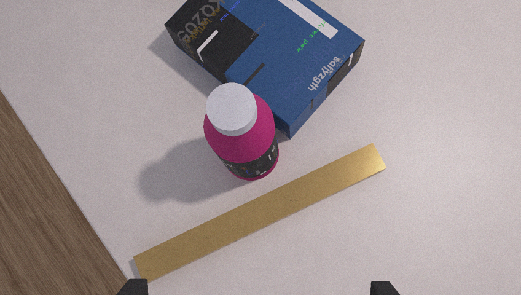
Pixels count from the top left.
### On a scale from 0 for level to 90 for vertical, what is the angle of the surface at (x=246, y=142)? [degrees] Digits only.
66

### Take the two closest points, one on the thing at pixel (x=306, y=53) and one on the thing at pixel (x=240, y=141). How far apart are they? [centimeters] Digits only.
0.6

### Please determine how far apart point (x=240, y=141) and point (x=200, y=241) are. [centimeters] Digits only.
11.8

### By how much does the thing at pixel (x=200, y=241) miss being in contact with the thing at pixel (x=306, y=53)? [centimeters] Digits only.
3.5

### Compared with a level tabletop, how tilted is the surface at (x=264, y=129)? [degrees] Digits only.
67

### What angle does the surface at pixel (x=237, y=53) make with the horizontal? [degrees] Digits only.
0

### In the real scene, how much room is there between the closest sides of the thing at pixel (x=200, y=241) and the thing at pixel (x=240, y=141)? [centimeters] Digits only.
1.5

